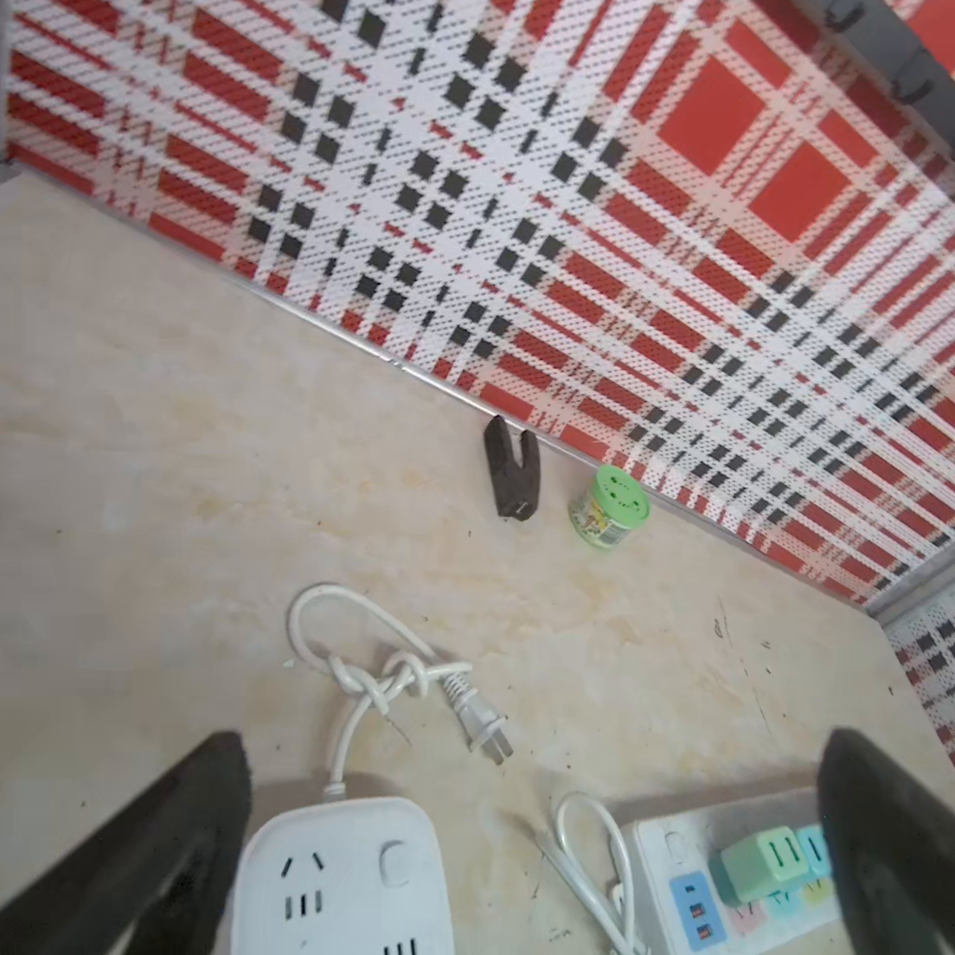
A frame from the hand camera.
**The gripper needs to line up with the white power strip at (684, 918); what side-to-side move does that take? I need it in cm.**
About 9.3 cm right, I think.

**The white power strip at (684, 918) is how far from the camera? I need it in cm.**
About 34.9 cm.

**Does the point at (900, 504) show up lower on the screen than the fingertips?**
No.

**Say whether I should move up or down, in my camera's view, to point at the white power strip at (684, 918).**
Should be down.

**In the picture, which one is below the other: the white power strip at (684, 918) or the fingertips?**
The white power strip at (684, 918) appears below the fingertips in the picture.

